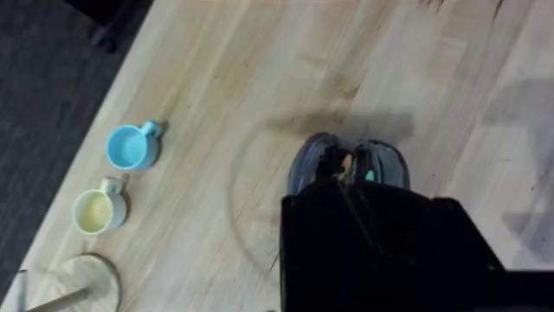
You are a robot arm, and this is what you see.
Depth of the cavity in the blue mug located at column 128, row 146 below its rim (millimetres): 28
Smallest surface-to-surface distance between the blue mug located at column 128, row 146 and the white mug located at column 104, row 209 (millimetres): 13
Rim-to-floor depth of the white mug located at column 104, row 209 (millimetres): 29
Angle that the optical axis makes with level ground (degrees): 78
